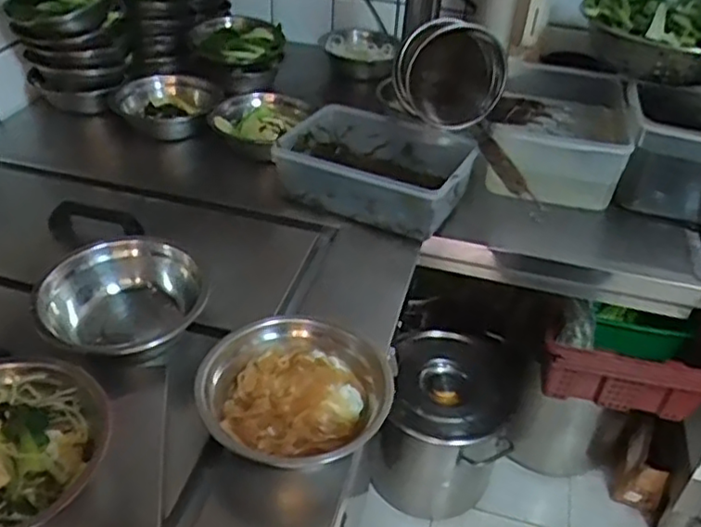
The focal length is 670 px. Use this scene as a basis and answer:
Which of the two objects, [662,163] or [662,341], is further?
[662,341]

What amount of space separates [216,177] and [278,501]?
707 mm

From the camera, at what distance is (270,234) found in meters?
0.99

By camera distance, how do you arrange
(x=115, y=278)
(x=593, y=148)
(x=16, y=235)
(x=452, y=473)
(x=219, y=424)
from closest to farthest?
(x=219, y=424) → (x=115, y=278) → (x=593, y=148) → (x=16, y=235) → (x=452, y=473)

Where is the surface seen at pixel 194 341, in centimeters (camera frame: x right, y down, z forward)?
(-18.7, 9.4, 79.6)

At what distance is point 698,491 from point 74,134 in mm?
1392

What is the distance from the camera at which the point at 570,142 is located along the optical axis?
0.94 m

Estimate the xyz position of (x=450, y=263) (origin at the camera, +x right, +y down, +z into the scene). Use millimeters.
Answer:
(150, 1, 1005)

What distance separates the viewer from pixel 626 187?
1.02 metres

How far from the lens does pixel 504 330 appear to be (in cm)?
144.2

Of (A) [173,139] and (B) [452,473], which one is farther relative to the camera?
(B) [452,473]

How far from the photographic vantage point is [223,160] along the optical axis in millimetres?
1223

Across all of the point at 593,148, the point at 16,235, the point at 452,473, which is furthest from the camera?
the point at 452,473

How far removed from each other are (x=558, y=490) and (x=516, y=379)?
301 mm

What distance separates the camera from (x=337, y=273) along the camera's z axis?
1067mm

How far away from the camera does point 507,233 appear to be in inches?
42.21

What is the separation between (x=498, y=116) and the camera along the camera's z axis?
38.37 inches

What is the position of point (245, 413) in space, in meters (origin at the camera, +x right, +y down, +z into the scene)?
(-0.107, 0.153, 0.679)

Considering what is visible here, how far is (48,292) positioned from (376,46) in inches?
37.17

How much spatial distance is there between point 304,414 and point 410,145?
53.2cm

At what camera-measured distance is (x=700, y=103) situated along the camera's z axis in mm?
1217

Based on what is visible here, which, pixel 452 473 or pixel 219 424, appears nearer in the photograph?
pixel 219 424

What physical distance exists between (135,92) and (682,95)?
3.176 feet
